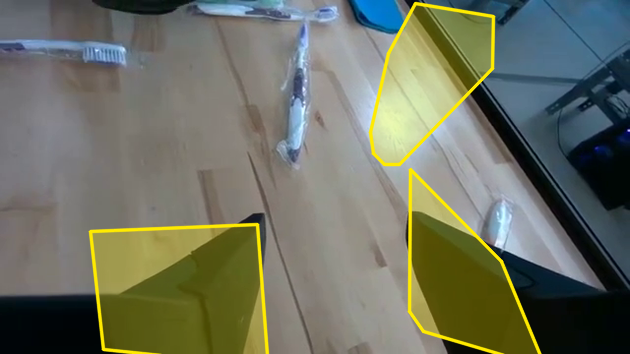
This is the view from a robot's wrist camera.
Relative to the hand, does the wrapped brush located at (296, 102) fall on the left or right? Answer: left
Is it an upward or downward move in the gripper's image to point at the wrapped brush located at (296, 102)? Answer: up
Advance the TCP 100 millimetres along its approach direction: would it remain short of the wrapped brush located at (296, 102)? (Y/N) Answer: Y
